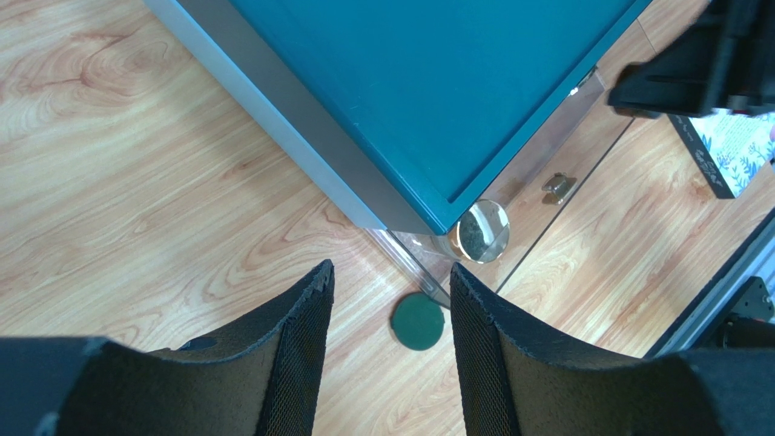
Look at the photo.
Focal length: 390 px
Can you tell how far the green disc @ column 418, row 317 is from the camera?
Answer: 370mm
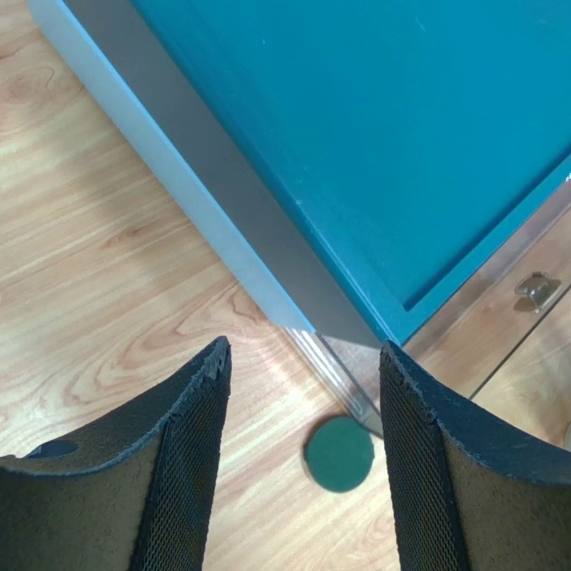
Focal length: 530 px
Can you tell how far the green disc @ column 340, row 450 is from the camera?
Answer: 374mm
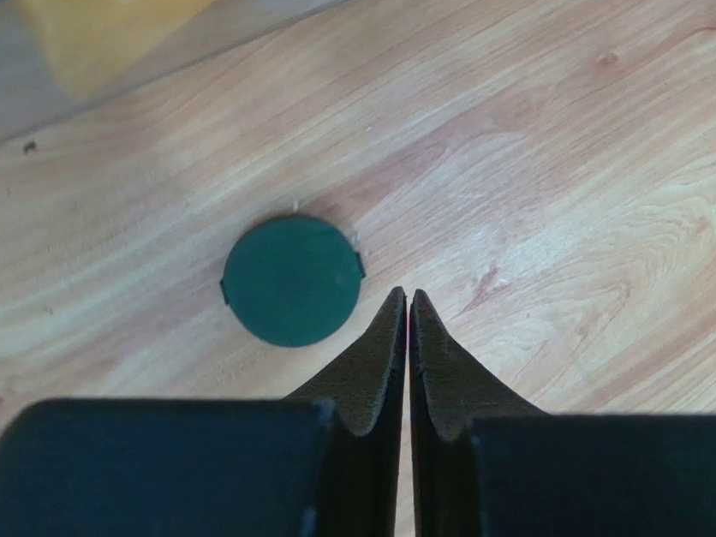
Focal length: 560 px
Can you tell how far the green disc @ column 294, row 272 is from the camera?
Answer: 216mm
